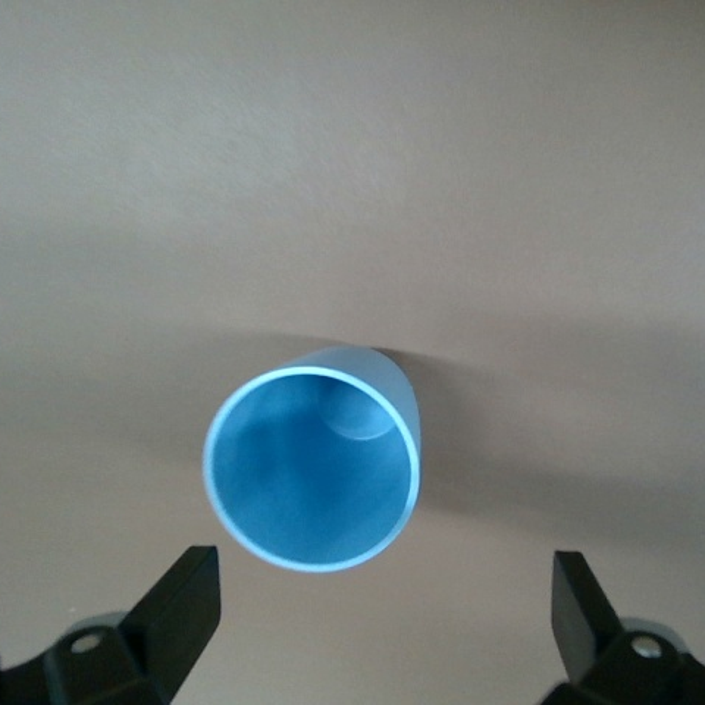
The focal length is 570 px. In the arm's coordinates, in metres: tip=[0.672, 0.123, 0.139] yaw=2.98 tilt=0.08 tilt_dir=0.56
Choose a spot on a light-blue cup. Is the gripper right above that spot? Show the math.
Light-blue cup: pixel (312, 456)
Spot straight below the gripper: (405, 496)
Gap right in the image: about -0.052 m
Gap up in the image: about -0.010 m (measured parallel to the ground, though from here the point appears above the landing spot)
Image right, in the arm's axes = (cos(yaw), sin(yaw)) = (cos(2.98), sin(2.98)) = (-0.987, 0.161)
Image up, in the arm's axes = (-sin(yaw), cos(yaw)) = (-0.161, -0.987)
Move = gap right * image right + gap up * image up = -0.052 * (-0.987, 0.161) + (-0.010) * (-0.161, -0.987) = (0.053, 0.001) m
Goal = tip + move = (0.672, 0.123) + (0.053, 0.001) = (0.725, 0.124) m
Length of the move = sqrt(0.053^2 + 0.001^2) = 0.053 m
Lined up (within 0.02 m)? 0.053 >= 0.02, so no
